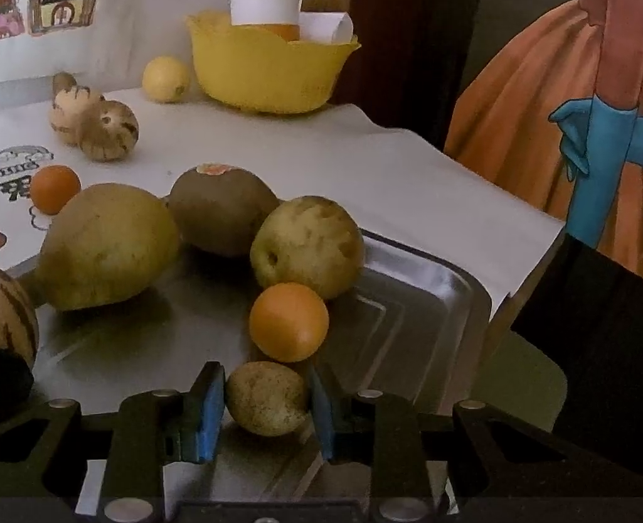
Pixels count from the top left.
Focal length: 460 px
the surface at (419, 203) ↔ the surface at (212, 247) distance: 214 mm
distance between the surface at (433, 311) and the surface at (387, 157): 257 mm
deeper of the surface at (412, 211) and the surface at (114, 338): the surface at (412, 211)
closer: the surface at (419, 203) or the surface at (212, 247): the surface at (212, 247)
sensor-to-surface at (433, 311) distance: 252 mm
depth of the surface at (387, 157): 472 mm
the surface at (312, 282) z distance from camera: 208 mm
est. distance the surface at (312, 282) to the surface at (114, 338): 91 mm
